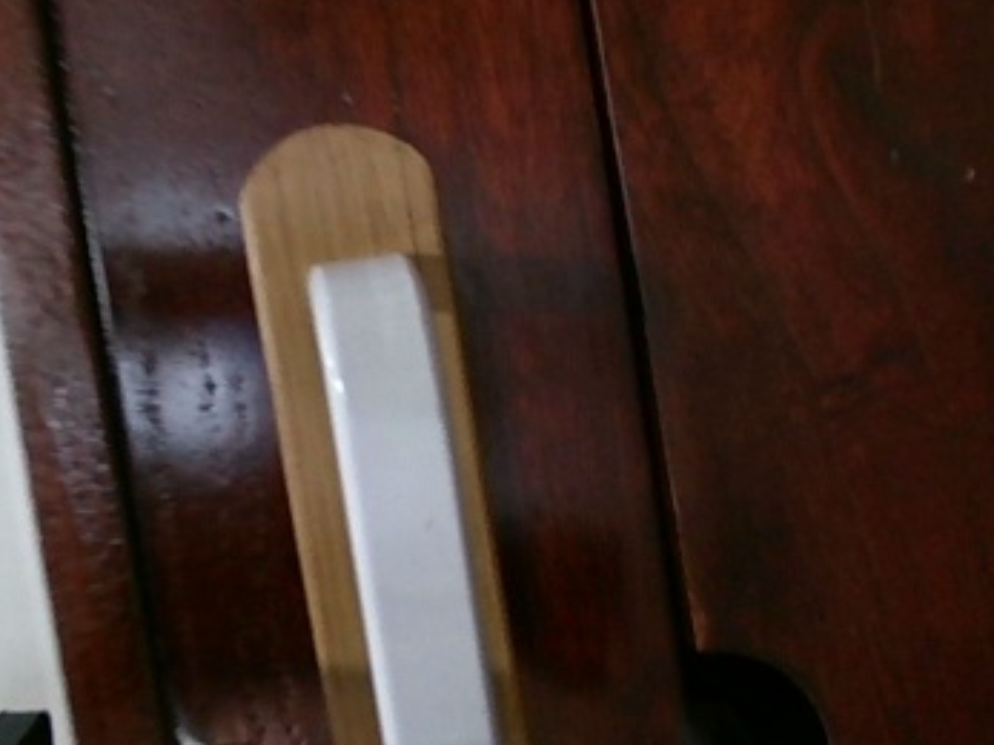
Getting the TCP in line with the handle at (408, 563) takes 0.8 cm to the right and 2.7 cm up.
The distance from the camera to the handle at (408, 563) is 13.5 cm.
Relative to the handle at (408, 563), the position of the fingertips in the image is lower.
